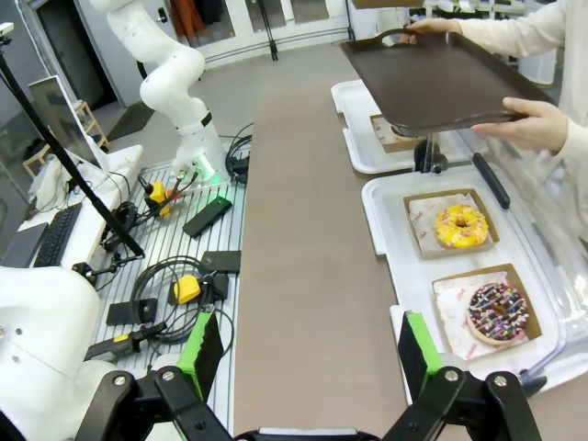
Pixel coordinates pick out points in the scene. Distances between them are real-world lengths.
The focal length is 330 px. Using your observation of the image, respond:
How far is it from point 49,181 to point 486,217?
138.0 cm

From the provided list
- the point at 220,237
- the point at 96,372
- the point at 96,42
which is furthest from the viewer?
the point at 96,42

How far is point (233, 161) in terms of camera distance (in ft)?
3.402

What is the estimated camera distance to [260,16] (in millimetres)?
3493

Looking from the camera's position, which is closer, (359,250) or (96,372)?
(96,372)

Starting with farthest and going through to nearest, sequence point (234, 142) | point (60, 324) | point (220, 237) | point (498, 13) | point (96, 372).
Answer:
point (498, 13), point (234, 142), point (220, 237), point (96, 372), point (60, 324)

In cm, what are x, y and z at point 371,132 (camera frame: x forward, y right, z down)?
(78.3, 19.0, -23.3)

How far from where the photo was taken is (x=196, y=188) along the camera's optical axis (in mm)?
1022

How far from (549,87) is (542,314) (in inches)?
135.11

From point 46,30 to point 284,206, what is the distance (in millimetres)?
4443

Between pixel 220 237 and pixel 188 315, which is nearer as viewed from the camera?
pixel 188 315

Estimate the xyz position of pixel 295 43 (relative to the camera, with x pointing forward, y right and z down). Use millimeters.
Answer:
(3834, 10, -2363)

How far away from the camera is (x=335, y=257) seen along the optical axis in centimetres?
56.8

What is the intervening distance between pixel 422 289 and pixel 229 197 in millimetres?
654

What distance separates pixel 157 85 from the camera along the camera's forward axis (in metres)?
0.781

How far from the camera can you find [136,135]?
326.0 centimetres

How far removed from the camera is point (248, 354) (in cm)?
48.1

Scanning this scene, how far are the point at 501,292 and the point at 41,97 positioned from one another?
1366mm

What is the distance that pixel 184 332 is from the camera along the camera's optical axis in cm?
68.9

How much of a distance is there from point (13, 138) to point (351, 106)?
286.3 cm

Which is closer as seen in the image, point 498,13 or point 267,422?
point 267,422

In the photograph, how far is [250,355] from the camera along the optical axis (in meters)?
0.479

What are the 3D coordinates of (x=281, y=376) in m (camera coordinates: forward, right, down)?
(0.447, -0.019, 0.214)
